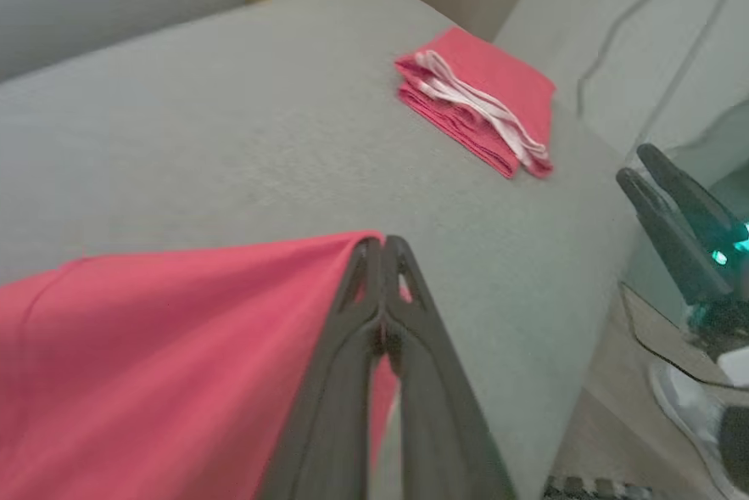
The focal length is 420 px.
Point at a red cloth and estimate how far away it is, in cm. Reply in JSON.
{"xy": [480, 93], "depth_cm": 43.8}
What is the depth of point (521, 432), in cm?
30.3
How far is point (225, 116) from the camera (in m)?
0.348
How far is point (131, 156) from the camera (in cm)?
29.8
